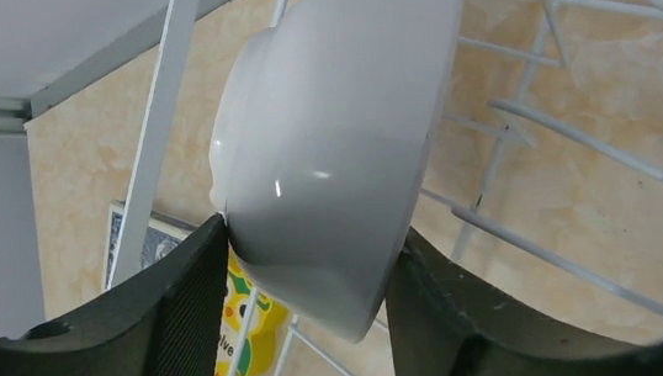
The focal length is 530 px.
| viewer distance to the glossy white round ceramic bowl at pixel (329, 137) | 4.4 inches |
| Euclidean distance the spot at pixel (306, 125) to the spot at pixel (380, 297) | 1.7 inches |
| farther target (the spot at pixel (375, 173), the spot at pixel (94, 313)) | The spot at pixel (375, 173) |
